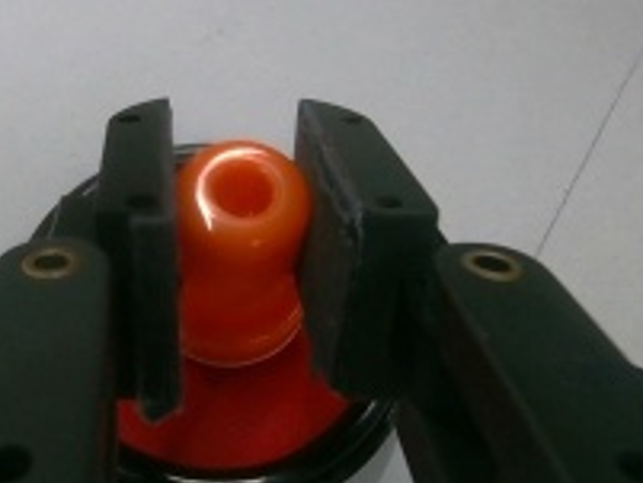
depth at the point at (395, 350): 9 centimeters
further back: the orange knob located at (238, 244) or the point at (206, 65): the point at (206, 65)
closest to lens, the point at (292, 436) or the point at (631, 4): the point at (292, 436)
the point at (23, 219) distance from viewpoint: 13 centimeters
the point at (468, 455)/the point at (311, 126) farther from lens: the point at (311, 126)
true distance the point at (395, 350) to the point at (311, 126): 3 centimeters
